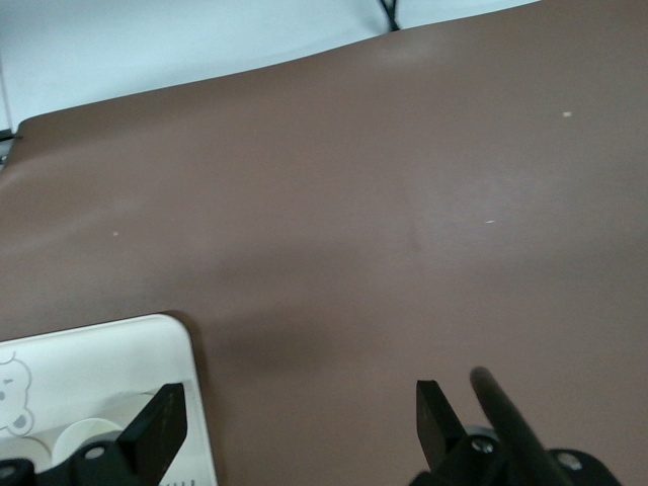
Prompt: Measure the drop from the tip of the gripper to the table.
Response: 22.9 cm

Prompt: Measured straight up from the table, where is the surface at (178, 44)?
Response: 0.0 cm

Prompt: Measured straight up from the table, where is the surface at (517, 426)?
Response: 27.9 cm

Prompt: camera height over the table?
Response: 39.2 cm

